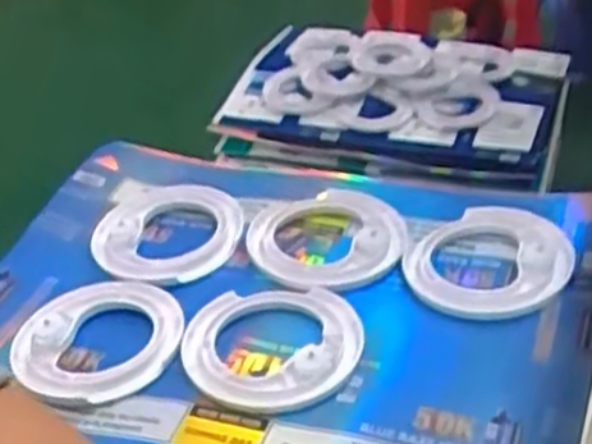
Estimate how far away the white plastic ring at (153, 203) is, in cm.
80.5
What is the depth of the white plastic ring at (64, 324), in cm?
71.9
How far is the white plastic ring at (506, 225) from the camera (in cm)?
73.5
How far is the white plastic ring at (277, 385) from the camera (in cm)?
67.9
